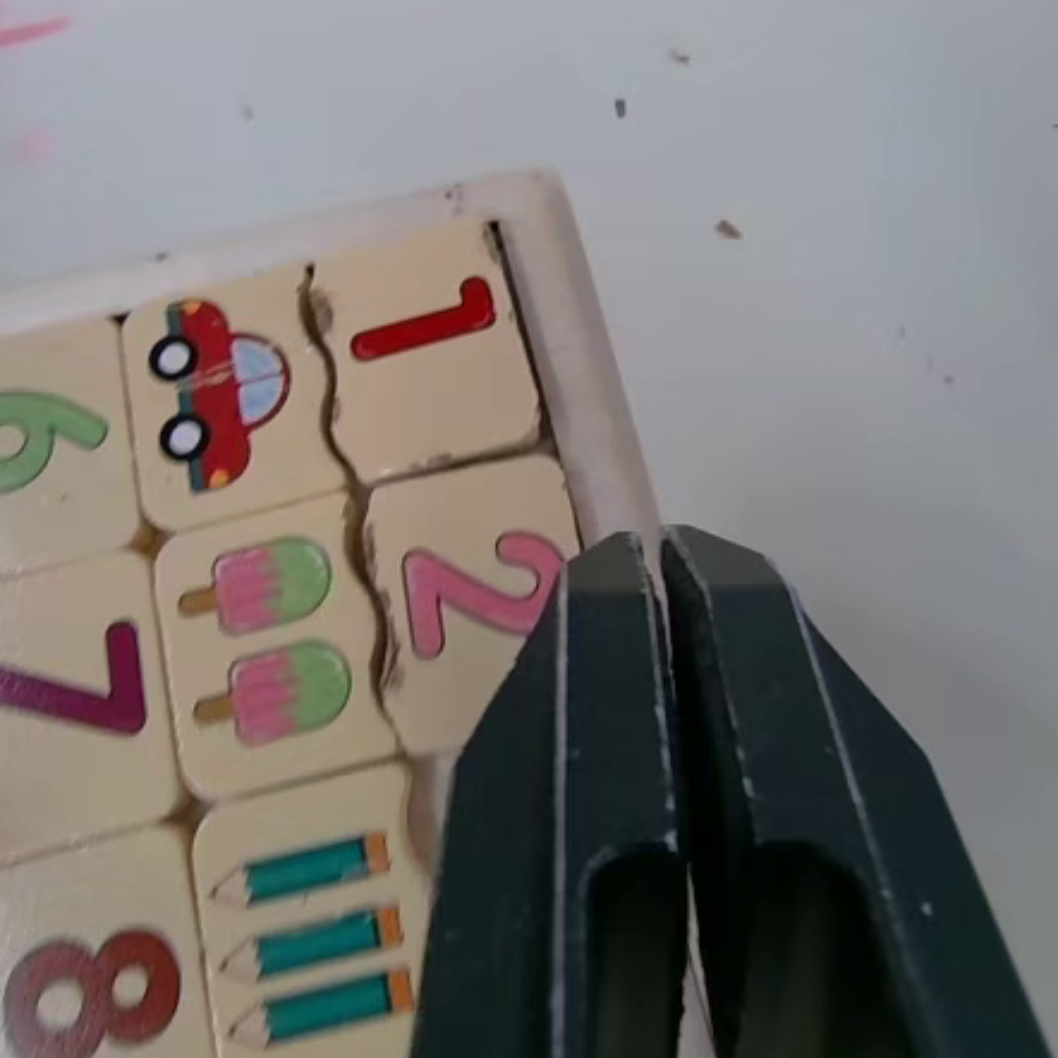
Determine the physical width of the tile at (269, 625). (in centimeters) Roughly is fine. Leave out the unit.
3
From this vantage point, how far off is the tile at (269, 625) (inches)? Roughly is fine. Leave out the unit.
5
